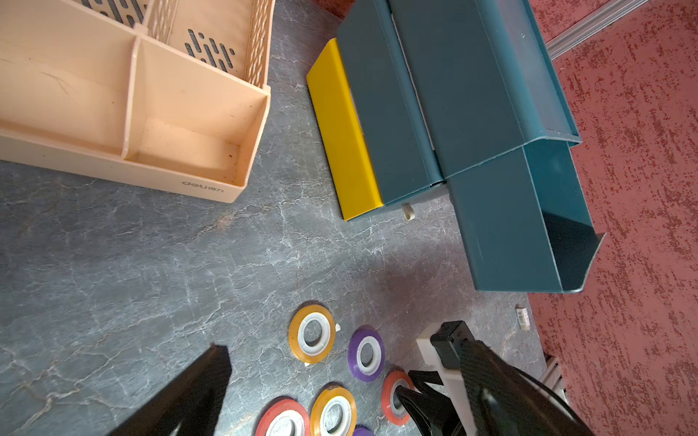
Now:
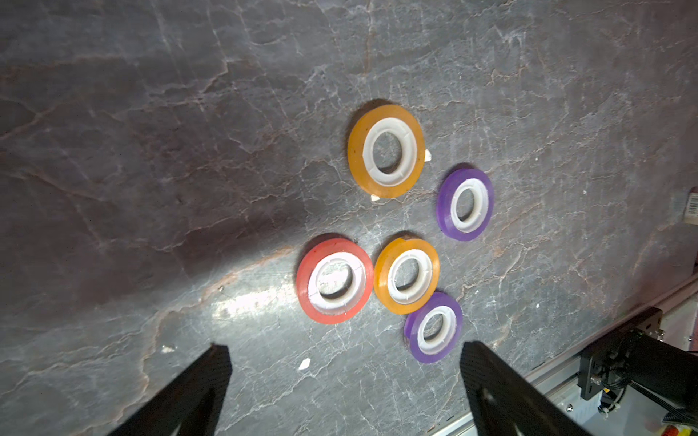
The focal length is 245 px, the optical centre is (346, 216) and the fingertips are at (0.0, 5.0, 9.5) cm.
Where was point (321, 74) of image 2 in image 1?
[272, 296]
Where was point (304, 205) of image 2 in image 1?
[261, 380]
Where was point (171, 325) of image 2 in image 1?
out of view
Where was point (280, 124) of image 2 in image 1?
[247, 330]
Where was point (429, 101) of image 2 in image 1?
[335, 295]
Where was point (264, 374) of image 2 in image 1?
out of view
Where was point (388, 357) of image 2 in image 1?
out of view
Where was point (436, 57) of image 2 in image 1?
[335, 271]
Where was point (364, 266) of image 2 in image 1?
[303, 418]
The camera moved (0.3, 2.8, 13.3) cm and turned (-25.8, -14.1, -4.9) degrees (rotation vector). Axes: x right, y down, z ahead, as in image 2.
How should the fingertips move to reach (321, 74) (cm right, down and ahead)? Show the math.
In image 1: (272, 296)
Lens distortion: small, but non-square pixels can throw off triangulation
Estimated depth: about 13.9 cm
Right of the camera: about -1.4 cm
Down from the camera: about -7.6 cm
From the fingertips = (right, down, depth) - fingertips = (-1.4, -7.6, 13.9) - (0.0, 5.0, 9.5) = (-1.4, -12.6, 4.4) cm
Would the fingertips close on that exact spot? no
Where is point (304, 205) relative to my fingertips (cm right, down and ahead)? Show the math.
In image 1: (261, 380)
Lens distortion: small, but non-square pixels can throw off triangulation
Estimated depth: about 14.8 cm
Right of the camera = (x - centre x) * depth / focal length = (304 - 346) * 14.8 / 245 = -2.5 cm
Down from the camera = (y - centre y) * depth / focal length = (205 - 216) * 14.8 / 245 = -0.7 cm
From the fingertips = (right, down, depth) - fingertips = (-2.5, -0.7, 14.8) - (0.0, 5.0, 9.5) = (-2.5, -5.7, 5.3) cm
Would the fingertips close on that exact spot? no
